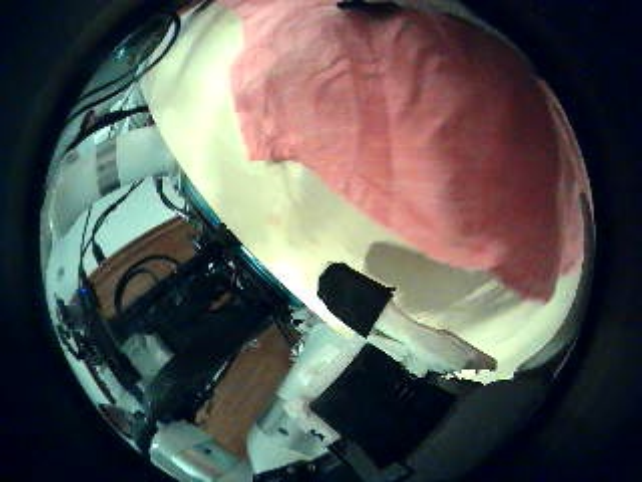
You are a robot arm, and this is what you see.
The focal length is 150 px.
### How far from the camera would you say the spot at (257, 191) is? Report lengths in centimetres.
around 9.2 centimetres

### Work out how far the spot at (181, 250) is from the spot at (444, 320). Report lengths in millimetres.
around 1659 millimetres

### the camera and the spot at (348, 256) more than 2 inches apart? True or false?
true

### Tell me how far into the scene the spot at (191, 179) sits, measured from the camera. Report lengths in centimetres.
around 12.5 centimetres

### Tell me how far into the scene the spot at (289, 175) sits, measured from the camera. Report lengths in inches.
around 3.0 inches

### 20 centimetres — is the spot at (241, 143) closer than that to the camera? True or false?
true

